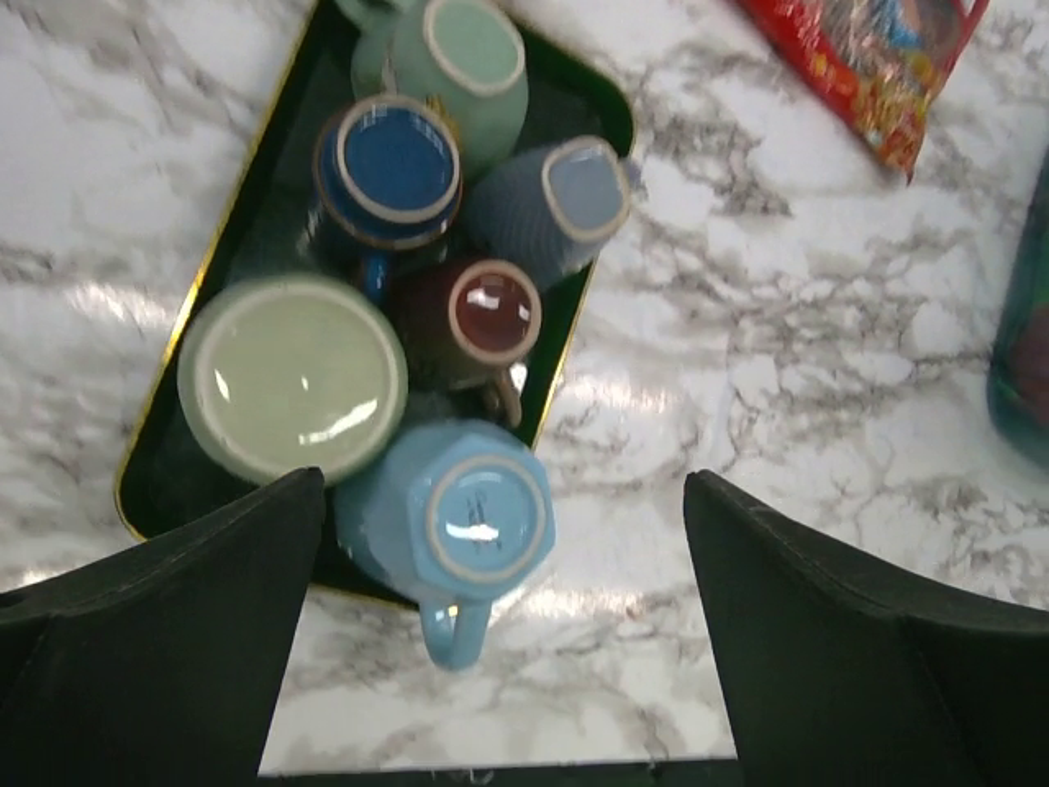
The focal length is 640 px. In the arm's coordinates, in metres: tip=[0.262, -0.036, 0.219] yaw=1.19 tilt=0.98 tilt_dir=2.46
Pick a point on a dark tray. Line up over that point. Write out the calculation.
Dark tray: pixel (169, 484)
Where the gripper would land: (405, 463)
Error right in the image ≈ -0.087 m
Error up in the image ≈ -0.013 m
Image right, in the arm's axes = (cos(yaw), sin(yaw)) = (cos(1.19), sin(1.19)) = (0.372, 0.928)
Image up, in the arm's axes = (-sin(yaw), cos(yaw)) = (-0.928, 0.372)
Move = error right · image right + error up · image up = -0.087 · (0.372, 0.928) + (-0.013) · (-0.928, 0.372) = (-0.020, -0.086) m
New position = tip + move = (0.262, -0.036) + (-0.020, -0.086) = (0.242, -0.122) m
Length of the move = √((-0.020)² + (-0.086)²) = 0.088 m
Lined up to begin with (within 0.02 m)? 0.088 ≥ 0.02, so no
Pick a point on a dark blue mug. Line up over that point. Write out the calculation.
Dark blue mug: pixel (387, 176)
Where the gripper would land: (405, 463)
Error right in the image ≈ -0.004 m
Error up in the image ≈ 0.113 m
Image right, in the arm's axes = (cos(yaw), sin(yaw)) = (cos(1.19), sin(1.19)) = (0.372, 0.928)
Image up, in the arm's axes = (-sin(yaw), cos(yaw)) = (-0.928, 0.372)
Move = error right · image right + error up · image up = -0.004 · (0.372, 0.928) + 0.113 · (-0.928, 0.372) = (-0.106, 0.038) m
New position = tip + move = (0.262, -0.036) + (-0.106, 0.038) = (0.156, 0.002) m
Length of the move = √((-0.106)² + 0.038²) = 0.113 m
Lined up to begin with (within 0.02 m)? 0.113 ≥ 0.02, so no
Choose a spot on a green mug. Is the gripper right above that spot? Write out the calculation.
Green mug: pixel (446, 53)
Where the gripper would land: (405, 463)
Error right in the image ≈ 0.025 m
Error up in the image ≈ 0.180 m
Image right, in the arm's axes = (cos(yaw), sin(yaw)) = (cos(1.19), sin(1.19)) = (0.372, 0.928)
Image up, in the arm's axes = (-sin(yaw), cos(yaw)) = (-0.928, 0.372)
Move = error right · image right + error up · image up = 0.025 · (0.372, 0.928) + 0.180 · (-0.928, 0.372) = (-0.158, 0.090) m
New position = tip + move = (0.262, -0.036) + (-0.158, 0.090) = (0.104, 0.054) m
Length of the move = √((-0.158)² + 0.090²) = 0.182 m
Lined up (within 0.02 m)? 0.182 ≥ 0.02, so no
